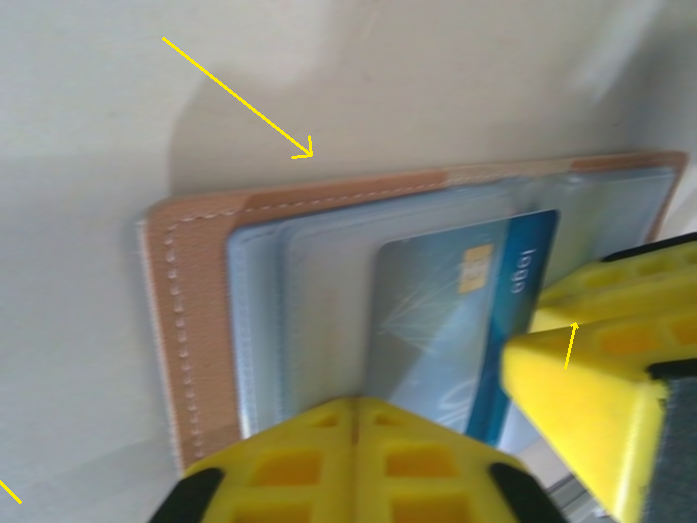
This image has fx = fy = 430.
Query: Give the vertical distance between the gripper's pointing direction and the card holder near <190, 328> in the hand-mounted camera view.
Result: up by 32 millimetres
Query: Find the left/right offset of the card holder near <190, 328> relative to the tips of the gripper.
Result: left by 27 millimetres
